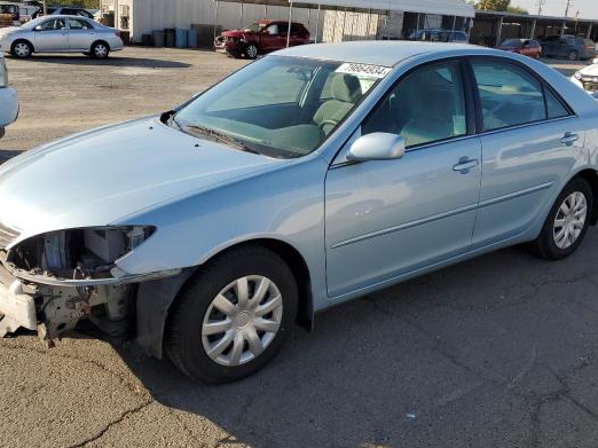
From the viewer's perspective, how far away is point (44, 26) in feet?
67.2

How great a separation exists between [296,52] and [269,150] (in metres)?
1.24

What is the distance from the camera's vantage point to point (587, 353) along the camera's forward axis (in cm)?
360

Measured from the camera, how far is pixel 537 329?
12.6ft

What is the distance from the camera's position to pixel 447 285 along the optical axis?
14.3 feet

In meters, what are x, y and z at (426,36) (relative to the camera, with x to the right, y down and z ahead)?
(6.35, -9.34, 30.75)

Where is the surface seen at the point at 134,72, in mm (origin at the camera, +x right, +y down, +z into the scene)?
(-4806, -4421, 18005)

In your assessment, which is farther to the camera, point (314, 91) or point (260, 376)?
point (314, 91)

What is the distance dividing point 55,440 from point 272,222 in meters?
1.33

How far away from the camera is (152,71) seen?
1876 cm

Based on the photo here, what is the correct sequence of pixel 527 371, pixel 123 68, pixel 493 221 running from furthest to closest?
1. pixel 123 68
2. pixel 493 221
3. pixel 527 371

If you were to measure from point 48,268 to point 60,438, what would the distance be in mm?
724

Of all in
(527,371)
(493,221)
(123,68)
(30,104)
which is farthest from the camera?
(123,68)

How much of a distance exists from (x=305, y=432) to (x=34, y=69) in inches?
673

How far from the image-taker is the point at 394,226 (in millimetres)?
3479

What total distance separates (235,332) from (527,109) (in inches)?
106

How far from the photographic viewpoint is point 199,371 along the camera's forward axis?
2939mm

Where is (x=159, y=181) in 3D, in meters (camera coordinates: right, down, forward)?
(-0.66, -0.20, 2.93)

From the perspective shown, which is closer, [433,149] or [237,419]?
[237,419]

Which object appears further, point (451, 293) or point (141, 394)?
point (451, 293)

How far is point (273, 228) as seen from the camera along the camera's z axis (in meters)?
2.95

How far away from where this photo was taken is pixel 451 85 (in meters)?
3.91

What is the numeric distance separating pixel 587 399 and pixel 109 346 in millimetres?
2490
